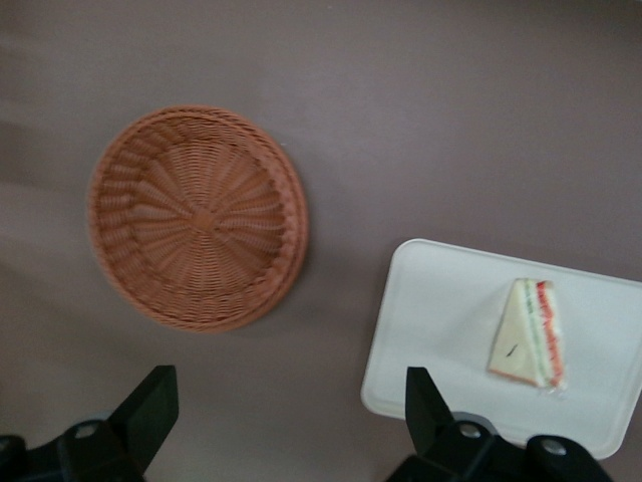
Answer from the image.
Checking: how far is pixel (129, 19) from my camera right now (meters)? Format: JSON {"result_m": 0.514}
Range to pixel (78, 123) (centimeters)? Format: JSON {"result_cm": 54.1}
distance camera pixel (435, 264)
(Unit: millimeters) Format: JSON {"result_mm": 535}
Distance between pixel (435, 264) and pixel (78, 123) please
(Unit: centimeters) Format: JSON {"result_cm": 53.5}
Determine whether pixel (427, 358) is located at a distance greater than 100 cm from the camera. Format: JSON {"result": false}
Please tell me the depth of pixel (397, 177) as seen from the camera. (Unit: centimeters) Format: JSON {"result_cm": 52.1}
